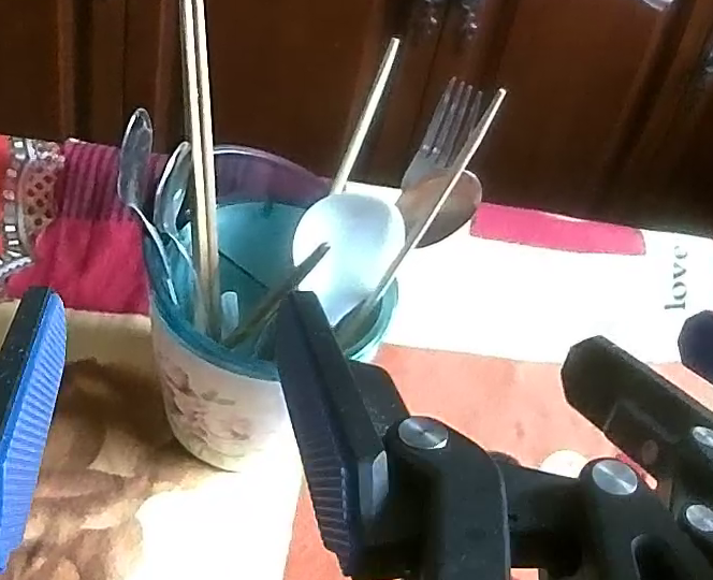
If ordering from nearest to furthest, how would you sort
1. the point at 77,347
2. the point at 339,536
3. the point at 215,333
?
the point at 339,536, the point at 215,333, the point at 77,347

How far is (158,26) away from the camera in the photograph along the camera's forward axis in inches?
29.54

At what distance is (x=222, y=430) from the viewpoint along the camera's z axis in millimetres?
316

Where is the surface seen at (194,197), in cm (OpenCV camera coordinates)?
(-7.6, -4.4, 30.5)

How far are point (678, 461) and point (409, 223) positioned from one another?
0.205m

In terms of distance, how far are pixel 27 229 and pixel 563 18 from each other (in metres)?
0.683

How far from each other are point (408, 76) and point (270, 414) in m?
0.631

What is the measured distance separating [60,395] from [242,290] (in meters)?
0.131

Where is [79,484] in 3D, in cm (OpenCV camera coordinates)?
(-14.0, 11.0, 32.5)

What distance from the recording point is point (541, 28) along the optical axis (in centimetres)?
78.5

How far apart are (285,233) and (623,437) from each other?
0.241 meters

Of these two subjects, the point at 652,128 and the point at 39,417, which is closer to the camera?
the point at 39,417

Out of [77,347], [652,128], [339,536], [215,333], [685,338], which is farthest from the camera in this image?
[652,128]

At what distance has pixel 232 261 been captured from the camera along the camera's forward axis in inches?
13.13

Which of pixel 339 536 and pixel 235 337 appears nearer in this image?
pixel 339 536

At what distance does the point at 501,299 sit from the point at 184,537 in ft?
0.886

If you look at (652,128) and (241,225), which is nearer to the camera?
(241,225)

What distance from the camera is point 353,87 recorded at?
2.742 feet

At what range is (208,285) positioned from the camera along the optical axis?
1.070ft

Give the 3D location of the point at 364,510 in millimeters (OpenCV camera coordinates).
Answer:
(2, 28, 82)

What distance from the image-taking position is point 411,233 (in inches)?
12.23

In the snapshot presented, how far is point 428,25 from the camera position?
2.538ft

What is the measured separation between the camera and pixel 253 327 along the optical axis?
1.028 feet
